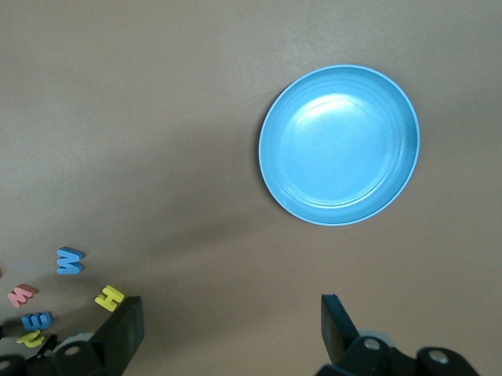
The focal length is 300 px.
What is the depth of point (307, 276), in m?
0.44
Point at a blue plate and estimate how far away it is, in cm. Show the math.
Position in the image: (340, 136)
Endpoints: (339, 65), (339, 225)
Span in the image = 225 - 65 = 160 px
True span ~ 19.7 cm
Depth = focal length * true span / span in the image = 300 * 19.7 / 160 = 36.9 cm
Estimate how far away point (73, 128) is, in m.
0.38
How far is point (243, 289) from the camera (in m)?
0.45
